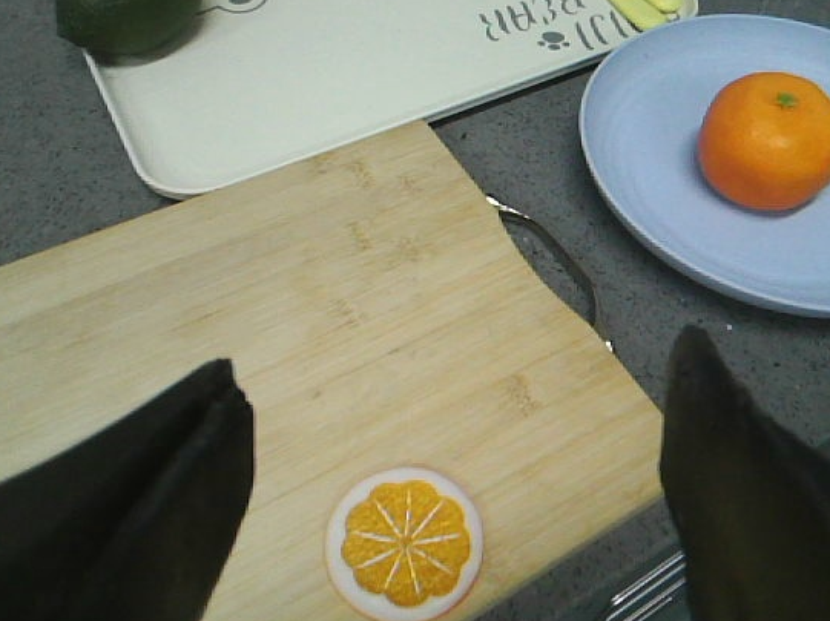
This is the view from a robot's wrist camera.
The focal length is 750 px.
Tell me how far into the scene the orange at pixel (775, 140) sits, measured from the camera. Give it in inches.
15 in
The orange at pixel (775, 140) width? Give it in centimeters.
7 cm
